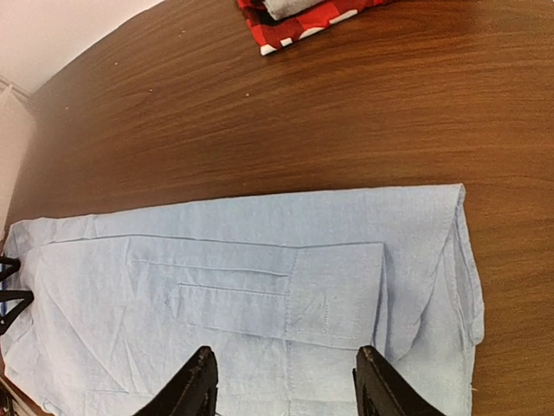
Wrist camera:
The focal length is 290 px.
**Camera distance of the spot at pixel column 256, row 316? Use inches.**
7.4

**Relative to the camera, is the spot at pixel column 437, row 332 farther off than the spot at pixel column 157, row 388? (yes/no)**
No.

**Give the depth of the spot at pixel column 304, row 325 relative to the camera. Use inches.**
7.0

**Need depth of the spot at pixel column 472, row 18 from the camera. Use inches.**
7.8

